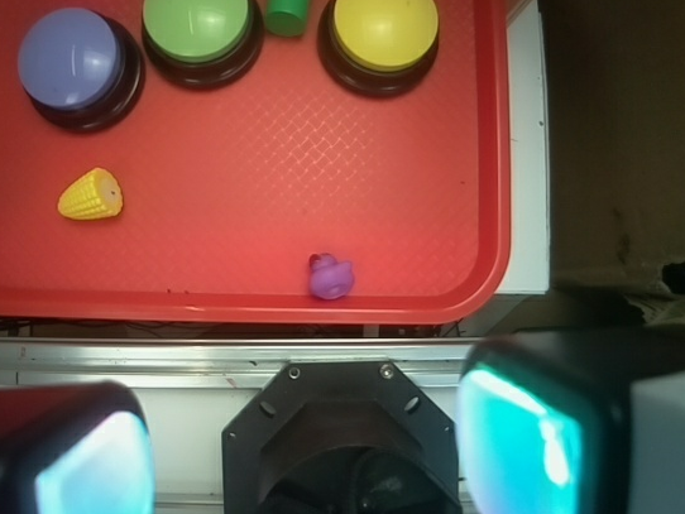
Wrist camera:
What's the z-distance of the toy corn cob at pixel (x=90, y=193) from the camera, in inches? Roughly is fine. 10 in
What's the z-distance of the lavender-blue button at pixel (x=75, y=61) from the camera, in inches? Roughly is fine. 10 in
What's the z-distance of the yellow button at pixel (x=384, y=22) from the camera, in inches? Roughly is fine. 10 in
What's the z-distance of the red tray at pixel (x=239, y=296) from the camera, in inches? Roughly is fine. 11 in
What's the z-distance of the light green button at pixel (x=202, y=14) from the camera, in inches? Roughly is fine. 10 in
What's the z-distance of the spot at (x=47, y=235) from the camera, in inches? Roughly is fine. 11 in
